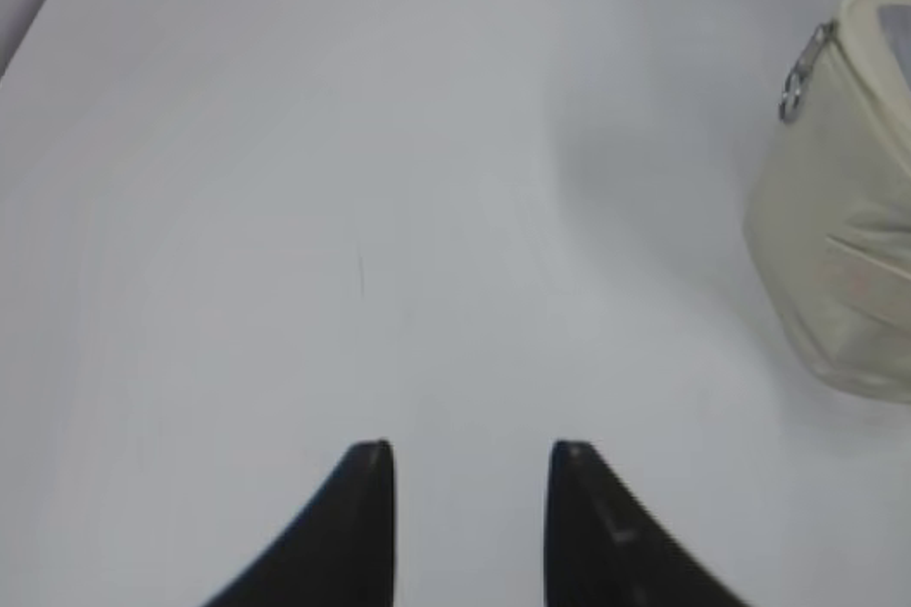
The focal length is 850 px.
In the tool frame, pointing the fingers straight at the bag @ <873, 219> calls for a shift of 0.18 m to the right and 0.04 m down.
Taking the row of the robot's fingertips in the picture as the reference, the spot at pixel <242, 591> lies below it.
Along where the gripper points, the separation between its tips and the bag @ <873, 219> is 0.25 m.
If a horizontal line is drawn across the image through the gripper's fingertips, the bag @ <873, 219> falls above it.
